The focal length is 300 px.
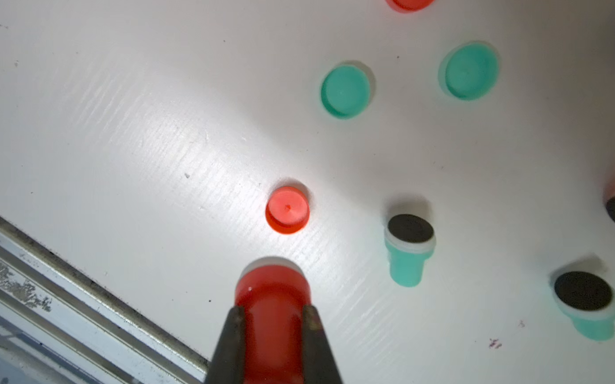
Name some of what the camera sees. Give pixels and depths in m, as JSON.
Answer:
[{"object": "table", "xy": [70, 82], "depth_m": 0.150}, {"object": "red stamp", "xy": [273, 288], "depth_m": 0.093}, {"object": "teal stamp", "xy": [408, 250], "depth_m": 0.169}, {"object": "loose red cap", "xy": [287, 210], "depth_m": 0.182}]

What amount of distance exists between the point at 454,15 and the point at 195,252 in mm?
193

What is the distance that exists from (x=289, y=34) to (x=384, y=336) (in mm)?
187

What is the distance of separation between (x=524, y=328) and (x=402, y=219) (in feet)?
0.37

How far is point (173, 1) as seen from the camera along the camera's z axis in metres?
0.14

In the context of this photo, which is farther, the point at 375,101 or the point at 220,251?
the point at 220,251

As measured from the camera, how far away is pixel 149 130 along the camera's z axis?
0.16 m

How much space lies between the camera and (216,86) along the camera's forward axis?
0.16 meters

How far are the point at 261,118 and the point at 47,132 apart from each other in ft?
0.43

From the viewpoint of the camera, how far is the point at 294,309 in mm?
92

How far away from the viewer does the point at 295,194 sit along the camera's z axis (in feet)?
0.58

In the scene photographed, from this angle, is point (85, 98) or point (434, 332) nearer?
point (85, 98)

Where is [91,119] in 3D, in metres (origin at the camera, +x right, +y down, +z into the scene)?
(-0.128, -0.040, 0.158)

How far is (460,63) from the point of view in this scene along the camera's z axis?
0.16m

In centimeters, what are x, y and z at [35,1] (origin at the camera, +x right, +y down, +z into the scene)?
(-14.8, -9.7, 13.6)

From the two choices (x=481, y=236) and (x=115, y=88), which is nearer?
(x=115, y=88)

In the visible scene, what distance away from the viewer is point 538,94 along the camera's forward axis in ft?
0.56

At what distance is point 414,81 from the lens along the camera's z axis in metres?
0.16
